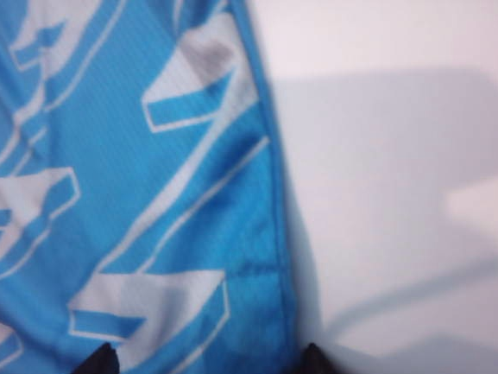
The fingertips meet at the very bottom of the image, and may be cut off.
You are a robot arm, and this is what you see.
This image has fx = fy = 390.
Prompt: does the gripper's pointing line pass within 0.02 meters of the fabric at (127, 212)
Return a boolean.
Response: false

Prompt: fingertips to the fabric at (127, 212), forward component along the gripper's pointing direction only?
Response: Still 5.9 centimeters.

